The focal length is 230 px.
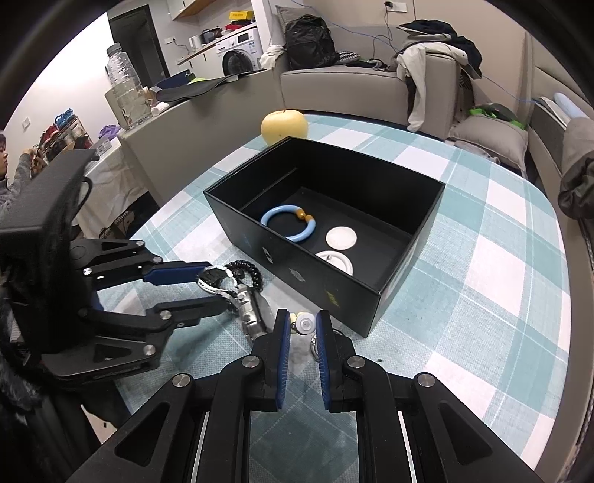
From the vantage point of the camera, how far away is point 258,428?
0.13 m

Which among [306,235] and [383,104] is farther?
[383,104]

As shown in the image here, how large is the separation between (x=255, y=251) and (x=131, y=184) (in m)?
0.76

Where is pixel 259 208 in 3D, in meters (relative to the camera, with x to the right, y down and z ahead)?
(-0.049, -0.054, 0.248)

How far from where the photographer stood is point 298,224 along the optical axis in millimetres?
244

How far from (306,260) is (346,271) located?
2.72 inches

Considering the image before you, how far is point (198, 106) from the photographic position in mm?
335

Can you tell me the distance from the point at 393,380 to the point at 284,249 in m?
0.10

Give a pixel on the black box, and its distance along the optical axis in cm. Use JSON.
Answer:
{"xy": [334, 290], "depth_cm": 13.7}

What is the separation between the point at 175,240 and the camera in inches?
10.50

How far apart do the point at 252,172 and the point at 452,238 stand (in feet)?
0.72

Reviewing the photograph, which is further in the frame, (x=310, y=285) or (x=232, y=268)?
(x=232, y=268)

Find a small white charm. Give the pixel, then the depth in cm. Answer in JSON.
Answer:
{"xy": [305, 323], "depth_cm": 12.9}

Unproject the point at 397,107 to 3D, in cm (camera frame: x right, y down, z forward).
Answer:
(51.4, -81.9, 98.1)

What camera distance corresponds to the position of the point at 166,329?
0.12 m

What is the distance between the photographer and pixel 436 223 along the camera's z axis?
220mm

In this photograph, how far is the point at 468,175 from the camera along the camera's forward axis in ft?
0.87

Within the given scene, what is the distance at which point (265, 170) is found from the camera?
8.98 inches

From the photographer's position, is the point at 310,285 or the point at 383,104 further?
the point at 383,104
